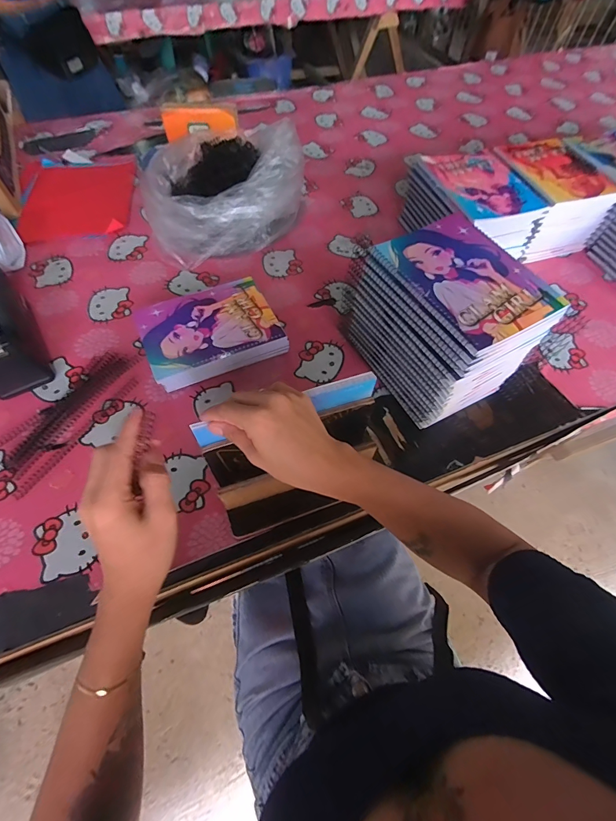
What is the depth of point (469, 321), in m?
0.447
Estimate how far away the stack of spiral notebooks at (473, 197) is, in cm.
70.5
